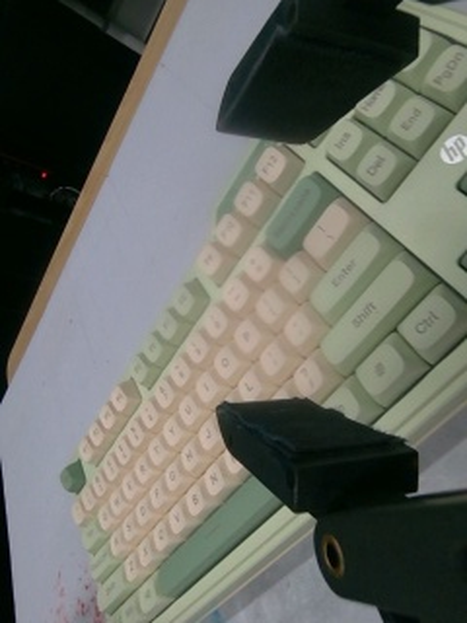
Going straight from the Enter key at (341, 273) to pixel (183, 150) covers 21.1cm.
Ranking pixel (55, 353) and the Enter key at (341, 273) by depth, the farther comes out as pixel (55, 353).
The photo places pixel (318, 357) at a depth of 17.3cm.
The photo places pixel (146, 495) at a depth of 24.9cm.
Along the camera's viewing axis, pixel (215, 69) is 31.2cm out.
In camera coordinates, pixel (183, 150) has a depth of 32.8cm.
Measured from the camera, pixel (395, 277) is 15.1cm away.
